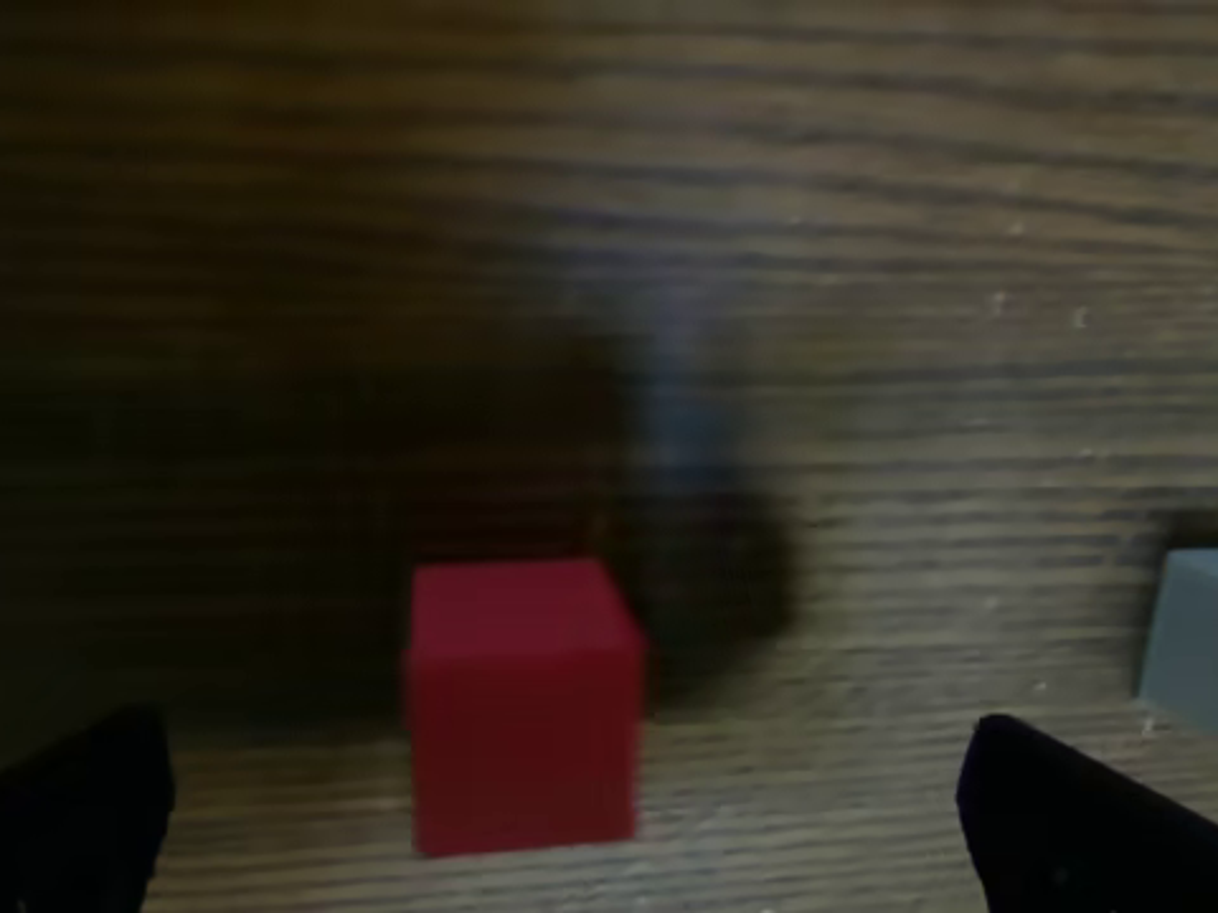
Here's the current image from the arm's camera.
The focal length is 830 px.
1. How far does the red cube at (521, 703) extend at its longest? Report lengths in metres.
0.037 metres
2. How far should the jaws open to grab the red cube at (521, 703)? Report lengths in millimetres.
25 millimetres
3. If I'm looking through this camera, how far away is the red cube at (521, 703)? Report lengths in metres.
0.088 metres
